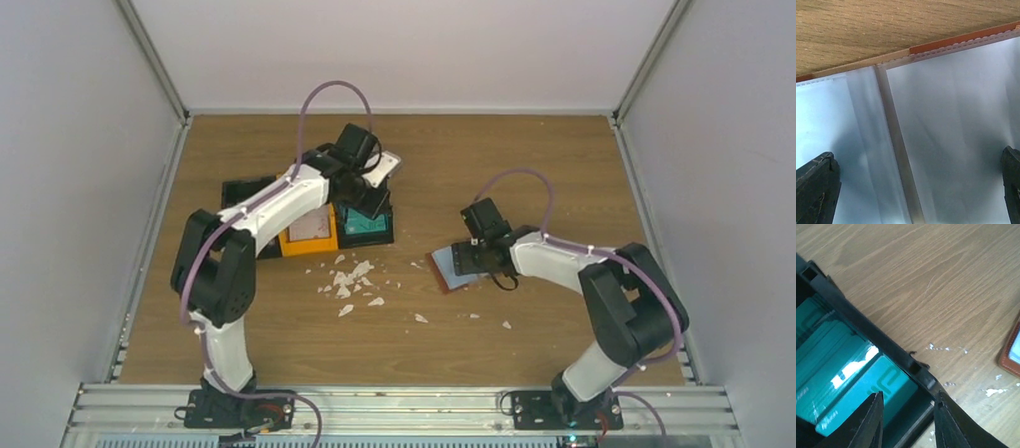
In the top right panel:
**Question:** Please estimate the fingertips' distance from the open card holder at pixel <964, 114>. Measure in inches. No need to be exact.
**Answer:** 1 inch.

